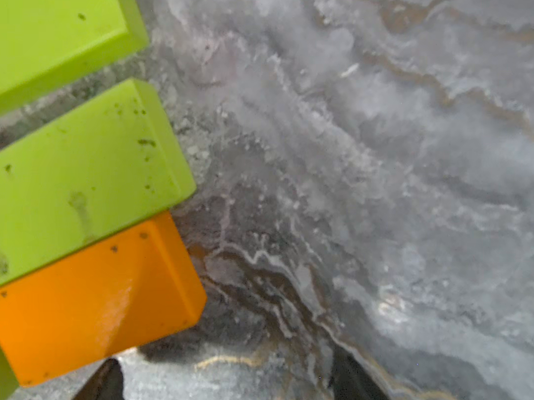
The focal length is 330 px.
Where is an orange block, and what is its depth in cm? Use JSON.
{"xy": [117, 295], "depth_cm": 8.2}
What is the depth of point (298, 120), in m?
0.088
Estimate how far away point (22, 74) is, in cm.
8.0
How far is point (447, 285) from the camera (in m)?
0.089
